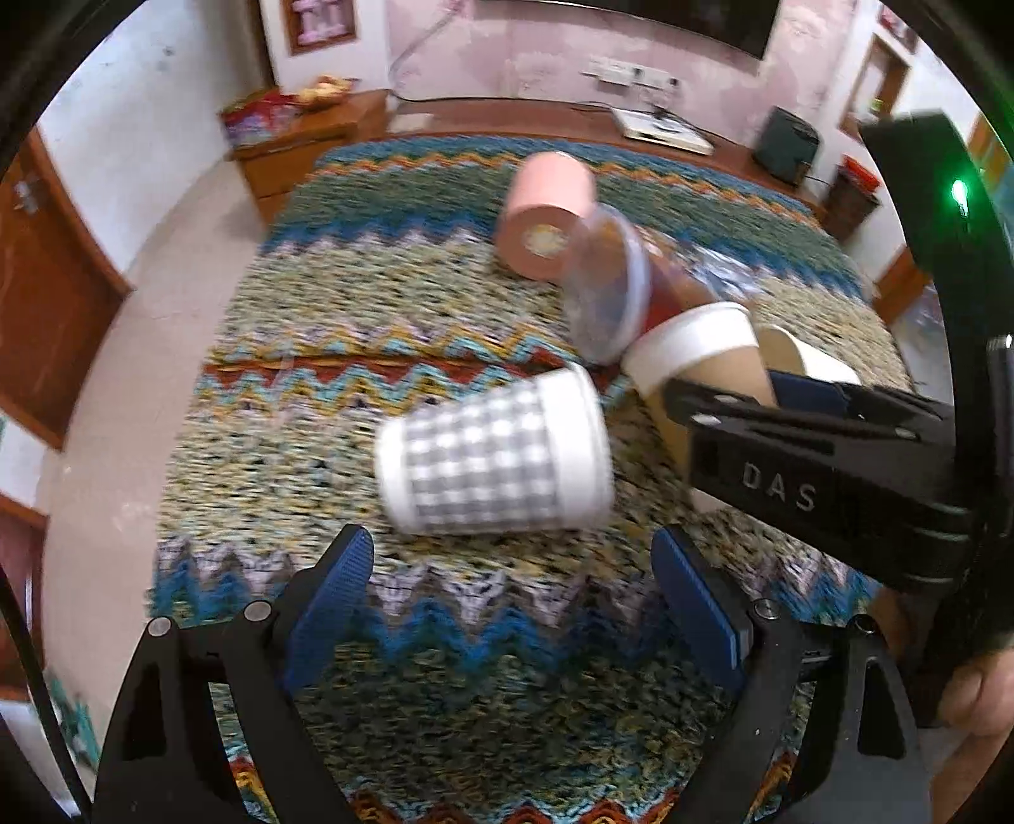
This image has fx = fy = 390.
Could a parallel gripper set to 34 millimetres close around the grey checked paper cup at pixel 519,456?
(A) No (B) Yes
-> A
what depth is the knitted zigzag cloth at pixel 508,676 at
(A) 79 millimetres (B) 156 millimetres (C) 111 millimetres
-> B
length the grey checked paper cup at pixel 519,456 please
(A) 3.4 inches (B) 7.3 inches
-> A
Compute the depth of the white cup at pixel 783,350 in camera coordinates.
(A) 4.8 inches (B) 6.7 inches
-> B
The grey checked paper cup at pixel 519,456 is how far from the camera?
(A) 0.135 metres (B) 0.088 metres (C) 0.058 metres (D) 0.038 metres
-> A
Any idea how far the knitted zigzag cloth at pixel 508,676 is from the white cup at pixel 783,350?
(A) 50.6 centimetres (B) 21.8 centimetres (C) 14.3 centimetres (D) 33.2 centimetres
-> B
